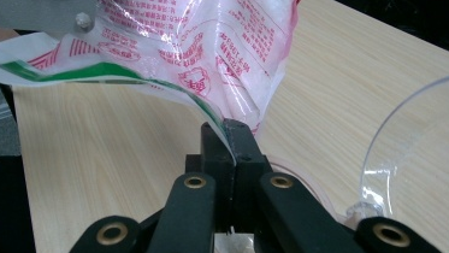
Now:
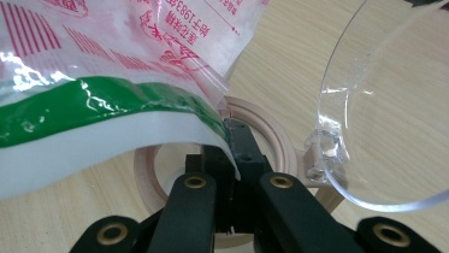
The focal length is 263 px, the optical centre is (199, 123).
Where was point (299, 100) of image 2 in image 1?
[326, 147]
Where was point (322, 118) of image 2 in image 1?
[365, 191]
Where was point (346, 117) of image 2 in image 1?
[388, 193]
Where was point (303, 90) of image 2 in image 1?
[331, 137]
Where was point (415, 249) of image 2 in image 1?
on the gripper
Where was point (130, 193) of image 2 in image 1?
hidden
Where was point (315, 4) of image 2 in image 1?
[341, 48]
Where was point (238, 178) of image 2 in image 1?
moved
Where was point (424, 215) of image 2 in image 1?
out of view
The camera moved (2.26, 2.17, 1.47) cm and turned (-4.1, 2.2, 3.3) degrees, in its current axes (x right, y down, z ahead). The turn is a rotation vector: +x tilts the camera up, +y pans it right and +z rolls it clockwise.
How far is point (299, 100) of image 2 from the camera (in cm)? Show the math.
In image 1: (326, 147)
Lens distortion: small
Without the rotation = (326, 147) rotated by (4.1, -2.2, -3.3) degrees = (314, 121)
Disparity in y = 121 - 100 = 21 px
Pixels from centre = 121 - 123 = -2 px
Depth = (focal length * move down - pixels from centre * move ahead) / disparity = (263 * 2.17 - (-2) * 1.47) / 21 = (570.71 - (-2.94)) / 21 = 573.65 / 21 = 27.3 cm
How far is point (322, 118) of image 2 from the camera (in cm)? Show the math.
In image 1: (365, 191)
Lens distortion: small
Without the rotation = (365, 191) rotated by (4.1, -2.2, -3.3) degrees = (352, 161)
Disparity in y = 161 - 118 = 43 px
Pixels from centre = 161 - 123 = 38 px
Depth = (focal length * move down - pixels from centre * move ahead) / disparity = (263 * 2.17 - 38 * 1.47) / 43 = (570.71 - 55.86) / 43 = 514.85 / 43 = 12.0 cm
